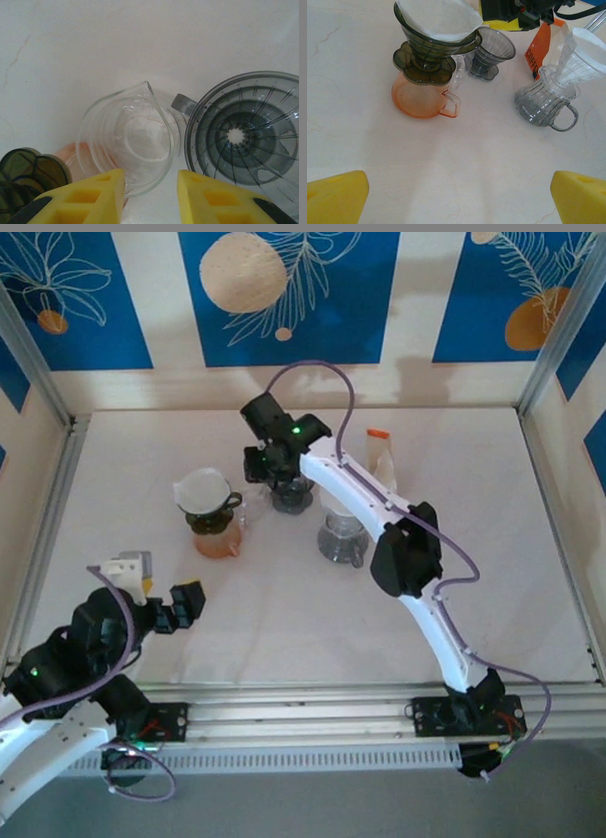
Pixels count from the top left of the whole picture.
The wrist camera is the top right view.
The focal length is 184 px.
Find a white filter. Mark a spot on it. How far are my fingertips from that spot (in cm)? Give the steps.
Where the fingertips would meet: pixel (460, 180), depth ≈ 9.4 cm
White filter: pixel (440, 18), depth ≈ 22.5 cm
Ahead = object depth - fingertip depth = 22.5 - 9.4 = 13.1 cm
Right of the fingertips ≈ -2.2 cm
Down from the fingertips ≈ -15.0 cm
Total distance = sqrt(ahead^2 + right^2 + down^2) = sqrt(13.1^2 + (-2.2)^2 + (-15.0)^2) = 20.0 cm
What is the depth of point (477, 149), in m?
0.339
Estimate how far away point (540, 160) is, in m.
0.377
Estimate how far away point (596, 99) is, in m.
0.594
